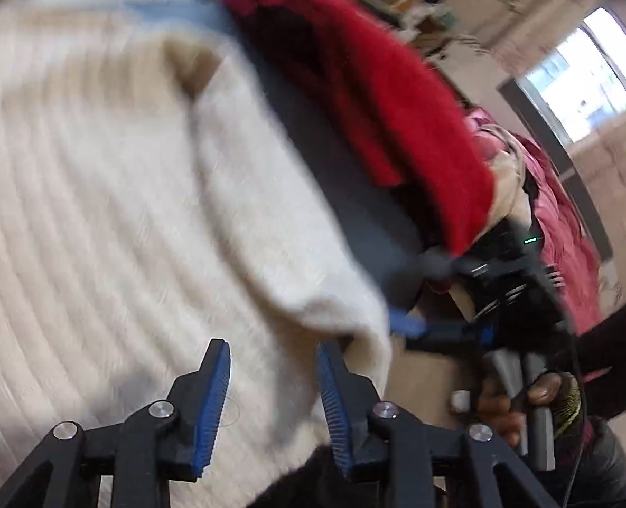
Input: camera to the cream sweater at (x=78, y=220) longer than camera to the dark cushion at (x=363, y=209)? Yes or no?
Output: no
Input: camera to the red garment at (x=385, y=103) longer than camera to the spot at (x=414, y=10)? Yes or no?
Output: no
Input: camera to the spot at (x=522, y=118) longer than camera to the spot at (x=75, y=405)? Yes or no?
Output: yes
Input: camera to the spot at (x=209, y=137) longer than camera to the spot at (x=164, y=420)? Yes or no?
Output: yes
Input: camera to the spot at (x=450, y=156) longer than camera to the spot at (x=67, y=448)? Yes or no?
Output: yes
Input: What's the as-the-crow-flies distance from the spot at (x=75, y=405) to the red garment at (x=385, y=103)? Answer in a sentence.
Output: It comes to 15.7in.
